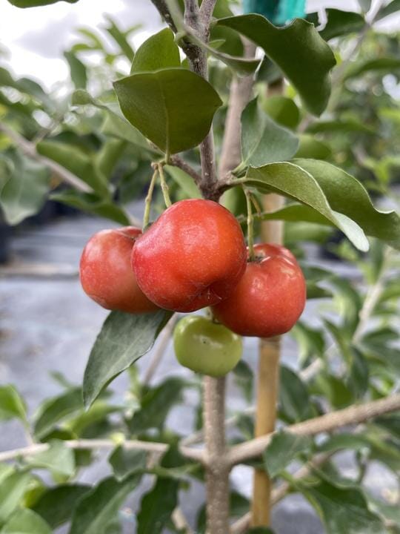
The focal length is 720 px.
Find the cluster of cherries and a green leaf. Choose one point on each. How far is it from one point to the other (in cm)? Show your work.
Cluster of cherries: at (195, 270), depth: about 13.4 cm
Green leaf: at (304, 193), depth: about 12.9 cm
Difference in the image plane: about 2.4 cm
Depth difference = 13.4 - 12.9 = 0.5 cm
Distance = sqrt(difference in the image plane^2 + depth difference^2) = sqrt(2.4^2 + 0.5^2) = 2.5 cm
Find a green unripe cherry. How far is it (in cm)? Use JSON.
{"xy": [206, 346], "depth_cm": 16.8}
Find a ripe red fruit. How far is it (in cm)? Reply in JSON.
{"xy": [190, 256], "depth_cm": 13.5}
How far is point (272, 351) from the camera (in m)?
0.21
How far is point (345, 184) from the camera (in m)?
0.14
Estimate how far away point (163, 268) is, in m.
0.14
